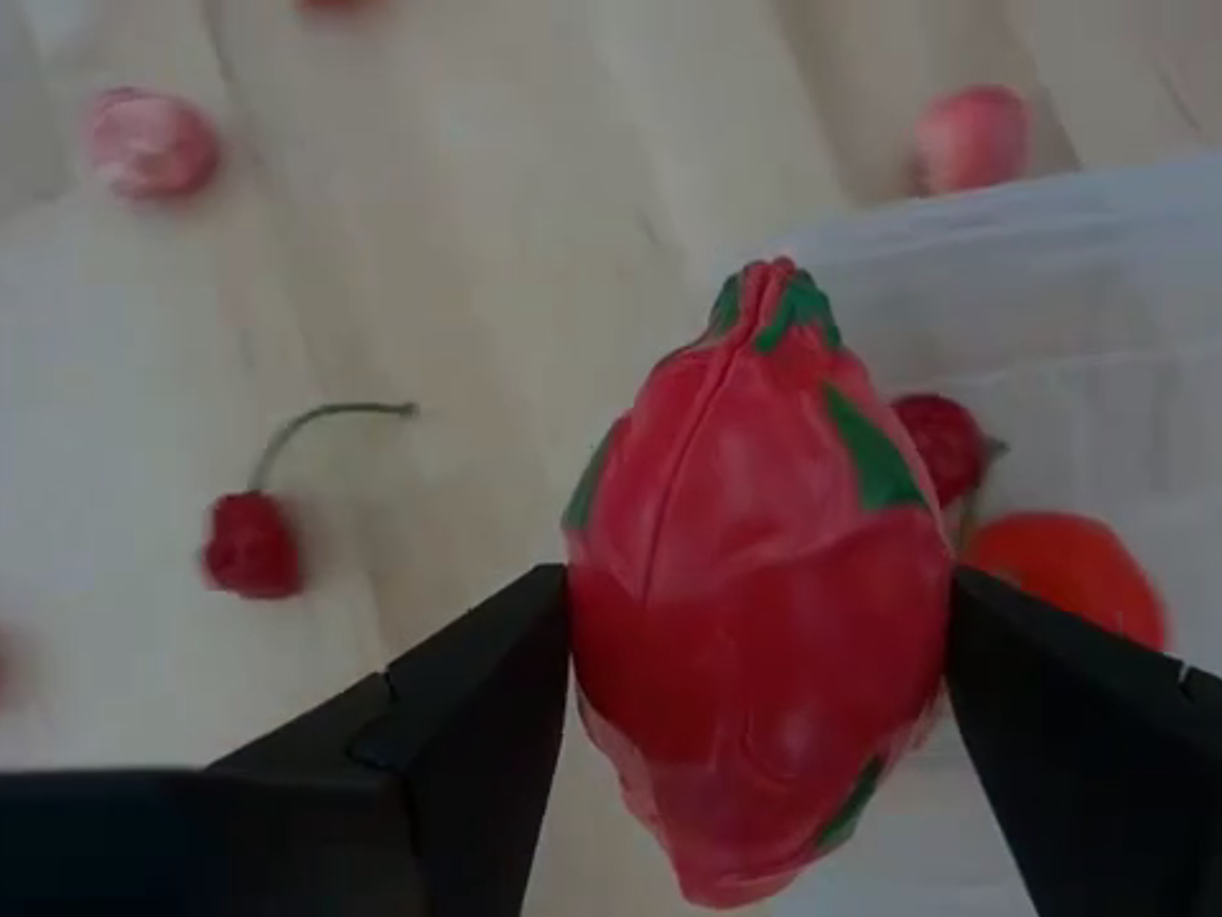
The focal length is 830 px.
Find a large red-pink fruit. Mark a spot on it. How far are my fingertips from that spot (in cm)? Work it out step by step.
Where the fingertips would meet: at (756, 610), depth ≈ 11.0 cm
Large red-pink fruit: at (757, 689), depth ≈ 8.5 cm
Forward = object depth - fingertip depth = 8.5 - 11.0 = -2.5 cm
Right of the fingertips ≈ -0.2 cm
Down from the fingertips ≈ 0.4 cm
Total distance = sqrt(forward^2 + right^2 + down^2) = sqrt((-2.5)^2 + (-0.2)^2 + 0.4^2) = 2.5 cm
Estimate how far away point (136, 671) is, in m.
0.193
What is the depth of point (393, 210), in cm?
20.2
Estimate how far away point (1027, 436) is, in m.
0.181
